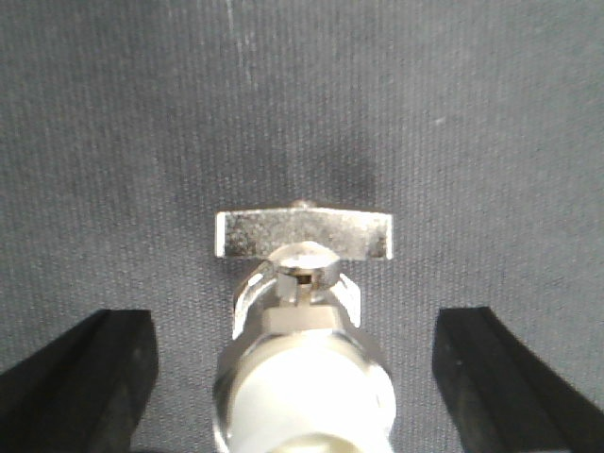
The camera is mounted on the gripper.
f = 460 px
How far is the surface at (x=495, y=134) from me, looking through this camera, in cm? 16.4 cm
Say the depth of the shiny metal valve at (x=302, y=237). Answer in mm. 124 mm
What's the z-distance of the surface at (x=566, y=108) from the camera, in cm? 16.1 cm
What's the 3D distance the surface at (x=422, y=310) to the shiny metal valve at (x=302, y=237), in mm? 81 mm
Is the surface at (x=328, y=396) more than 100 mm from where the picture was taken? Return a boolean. false
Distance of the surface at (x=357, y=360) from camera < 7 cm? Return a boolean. false
